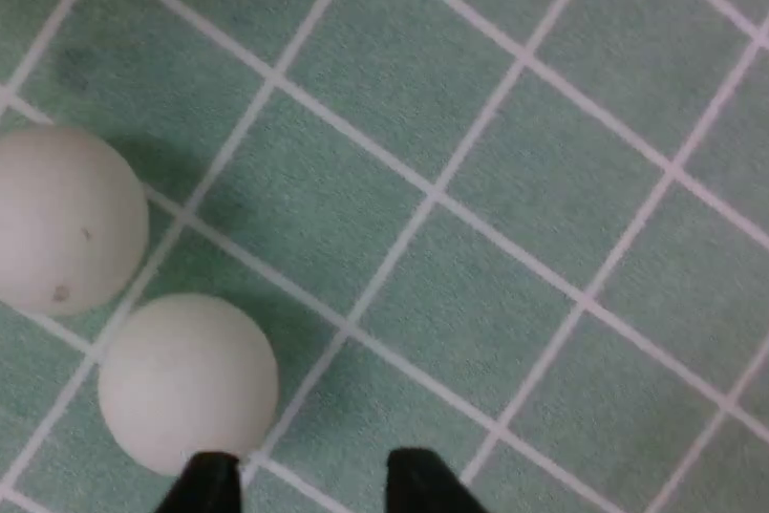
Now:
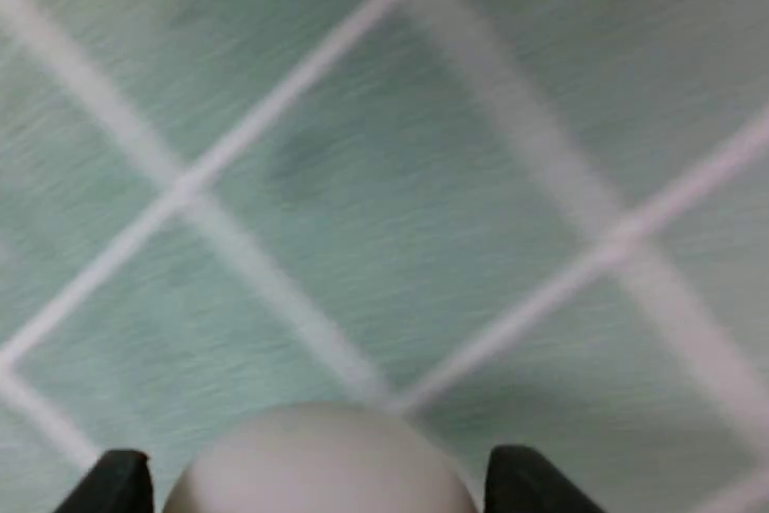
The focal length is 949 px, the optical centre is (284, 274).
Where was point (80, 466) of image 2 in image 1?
out of view
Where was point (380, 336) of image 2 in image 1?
[152, 158]
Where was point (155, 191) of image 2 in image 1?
out of view
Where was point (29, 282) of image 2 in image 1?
out of view
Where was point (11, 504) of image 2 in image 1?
out of view
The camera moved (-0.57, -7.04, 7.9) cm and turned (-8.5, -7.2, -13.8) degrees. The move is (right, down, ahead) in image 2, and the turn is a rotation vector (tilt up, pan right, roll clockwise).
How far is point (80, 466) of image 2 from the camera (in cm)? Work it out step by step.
Match in image 1: out of view, so can't triangulate
Depth by eye ≈ 14.4 cm
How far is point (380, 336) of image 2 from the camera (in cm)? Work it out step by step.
Match in image 1: (152, 158)
Lens distortion: small
Corrected for the turn = (152, 158) rotated by (8.5, 7.2, 13.8) degrees = (318, -1)
Disparity in y = -1 - 336 = -337 px
Pixels from centre = -1 - 274 = -275 px
Depth = (focal length × move down - pixels from centre × move ahead) / disparity = (949 × (-7.04) - (-275) × 7.9) / (-337) = (-6680.96 - (-2172.5)) / (-337) = -4508.46 / (-337) = 13.4 cm
